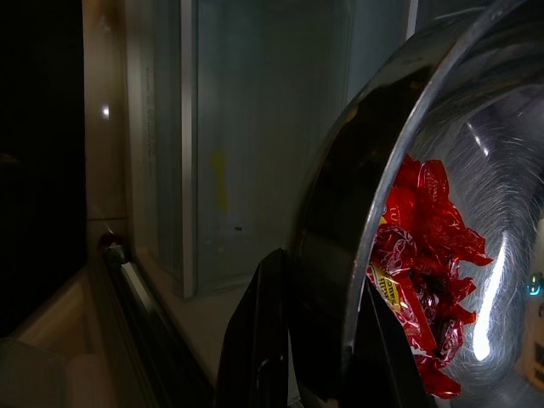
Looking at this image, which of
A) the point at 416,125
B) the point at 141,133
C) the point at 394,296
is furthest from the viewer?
the point at 141,133

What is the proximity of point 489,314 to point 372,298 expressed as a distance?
0.460 ft

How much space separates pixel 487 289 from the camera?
0.176 metres

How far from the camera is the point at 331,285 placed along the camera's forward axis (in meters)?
0.069

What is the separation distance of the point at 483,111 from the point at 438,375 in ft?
0.358

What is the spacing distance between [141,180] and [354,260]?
634mm

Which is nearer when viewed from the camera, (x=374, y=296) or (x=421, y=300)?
(x=374, y=296)

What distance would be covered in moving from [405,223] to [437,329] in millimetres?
49

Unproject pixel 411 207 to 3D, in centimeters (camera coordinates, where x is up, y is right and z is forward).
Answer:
(-0.3, 5.5, 13.5)

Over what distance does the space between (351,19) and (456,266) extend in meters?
0.421

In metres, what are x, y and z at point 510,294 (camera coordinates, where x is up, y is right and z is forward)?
(-0.049, 0.124, 0.179)

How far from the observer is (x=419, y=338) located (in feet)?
0.439

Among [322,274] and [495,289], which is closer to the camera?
[322,274]

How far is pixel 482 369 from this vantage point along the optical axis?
172mm

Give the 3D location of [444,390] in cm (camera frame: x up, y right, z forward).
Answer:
(-7.7, 7.0, 13.9)

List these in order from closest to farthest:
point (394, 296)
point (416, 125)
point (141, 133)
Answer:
point (416, 125) < point (394, 296) < point (141, 133)

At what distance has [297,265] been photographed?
80 mm

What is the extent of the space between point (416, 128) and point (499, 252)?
0.489 ft

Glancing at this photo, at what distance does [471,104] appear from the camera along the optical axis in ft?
0.439

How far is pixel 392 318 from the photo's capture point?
72 millimetres

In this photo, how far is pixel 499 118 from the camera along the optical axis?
0.476ft

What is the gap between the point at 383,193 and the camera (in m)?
0.063

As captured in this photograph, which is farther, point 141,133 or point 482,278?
point 141,133
